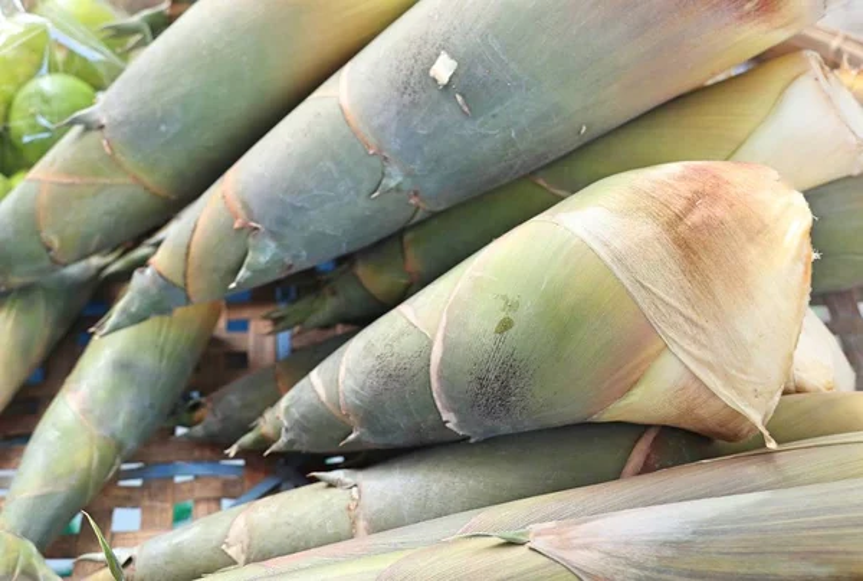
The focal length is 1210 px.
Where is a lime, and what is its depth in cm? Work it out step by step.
Pixel: (45, 111)
Endpoints: (15, 144), (76, 78)
Apparent size = √((76 − 15)² + (144 − 78)²) = 90 px
True size ≈ 4.2 cm
Distance from the camera = focal length × true size / apparent size = 1210 × 4.2 / 90 = 56.5 cm
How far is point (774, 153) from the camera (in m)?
0.428
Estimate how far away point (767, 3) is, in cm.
39.2
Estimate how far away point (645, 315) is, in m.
0.367
